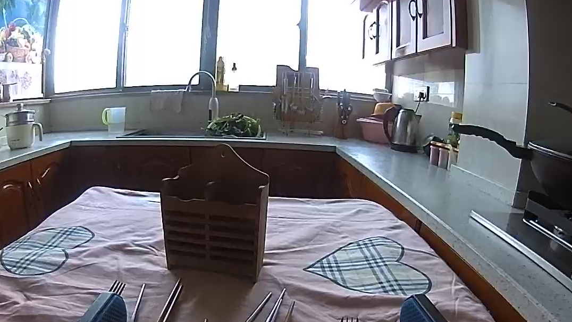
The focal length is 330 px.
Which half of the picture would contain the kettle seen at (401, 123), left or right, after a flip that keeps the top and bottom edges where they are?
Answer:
Left.
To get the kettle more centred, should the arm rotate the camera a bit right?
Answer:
Yes.
